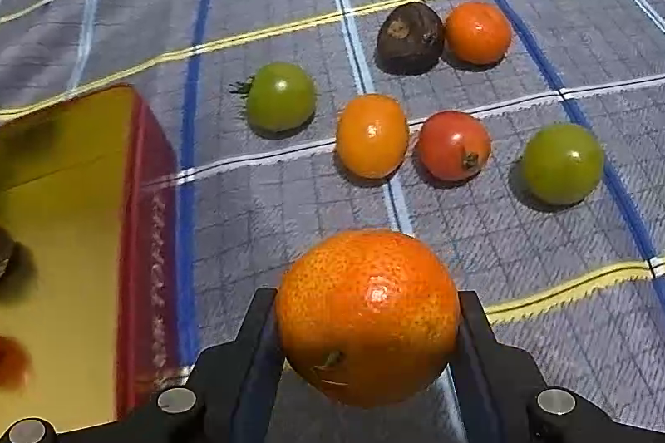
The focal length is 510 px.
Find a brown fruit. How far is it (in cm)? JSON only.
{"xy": [410, 36], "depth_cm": 27.2}
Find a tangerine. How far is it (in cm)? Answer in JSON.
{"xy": [476, 32], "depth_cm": 26.3}
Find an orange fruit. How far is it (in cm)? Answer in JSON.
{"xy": [372, 134], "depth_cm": 22.3}
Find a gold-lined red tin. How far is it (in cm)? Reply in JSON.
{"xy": [64, 273], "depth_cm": 23.2}
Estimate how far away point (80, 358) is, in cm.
20.2
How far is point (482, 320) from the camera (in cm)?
10.2
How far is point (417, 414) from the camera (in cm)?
17.1
